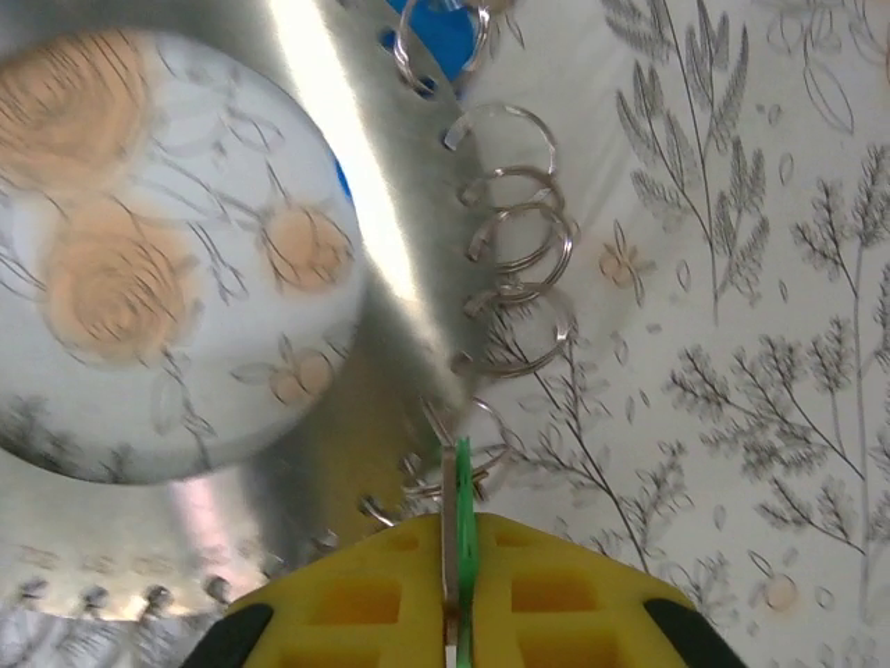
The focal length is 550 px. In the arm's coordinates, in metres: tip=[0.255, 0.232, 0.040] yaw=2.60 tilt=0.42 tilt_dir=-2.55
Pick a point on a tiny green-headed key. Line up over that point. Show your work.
Tiny green-headed key: pixel (459, 487)
Where the gripper would land: (430, 486)
Offset right in the picture: about -0.003 m
Offset up in the picture: about 0.015 m
Picture right, in the arm's axes = (cos(yaw), sin(yaw)) = (cos(2.60), sin(2.60)) = (-0.857, 0.516)
Picture up, in the arm's axes = (-sin(yaw), cos(yaw)) = (-0.516, -0.857)
Move = offset right * picture right + offset up * picture up = -0.003 * (-0.857, 0.516) + 0.015 * (-0.516, -0.857) = (-0.005, -0.014) m
New position = tip + move = (0.255, 0.232) + (-0.005, -0.014) = (0.250, 0.218) m
Distance to move = sqrt((-0.005)^2 + (-0.014)^2) = 0.015 m
Already lined up (within 0.02 m)? 0.015 < 0.02, so yes
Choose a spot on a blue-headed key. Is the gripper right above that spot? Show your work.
Blue-headed key: pixel (434, 28)
Where the gripper would land: (430, 486)
Offset right in the picture: about 0.003 m
Offset up in the picture: about 0.098 m
Picture right, in the arm's axes = (cos(yaw), sin(yaw)) = (cos(2.60), sin(2.60)) = (-0.857, 0.516)
Picture up, in the arm's axes = (-sin(yaw), cos(yaw)) = (-0.516, -0.857)
Move = offset right * picture right + offset up * picture up = 0.003 * (-0.857, 0.516) + 0.098 * (-0.516, -0.857) = (-0.053, -0.082) m
New position = tip + move = (0.255, 0.232) + (-0.053, -0.082) = (0.202, 0.150) m
Distance to move = sqrt((-0.053)^2 + (-0.082)^2) = 0.098 m
Lined up (within 0.02 m)? 0.098 >= 0.02, so no
